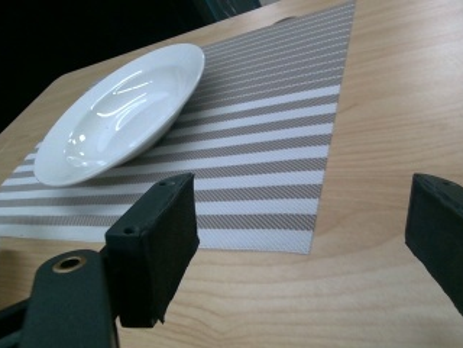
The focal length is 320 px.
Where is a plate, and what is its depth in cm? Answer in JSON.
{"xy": [126, 112], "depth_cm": 38.2}
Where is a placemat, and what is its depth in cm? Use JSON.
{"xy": [248, 138], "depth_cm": 26.7}
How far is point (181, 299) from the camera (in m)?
0.194
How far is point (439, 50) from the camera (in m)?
0.239
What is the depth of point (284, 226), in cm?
19.7
